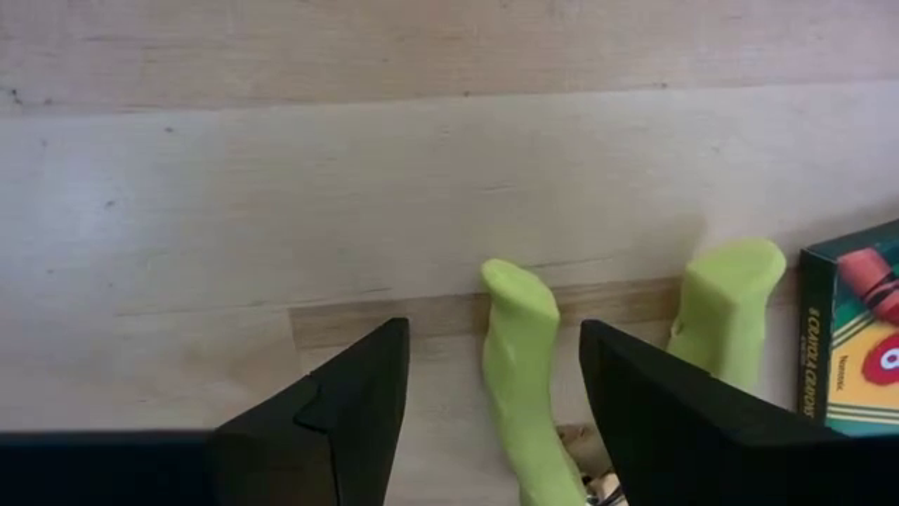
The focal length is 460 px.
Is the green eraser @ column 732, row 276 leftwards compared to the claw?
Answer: no
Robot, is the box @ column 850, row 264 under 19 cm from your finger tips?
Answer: yes
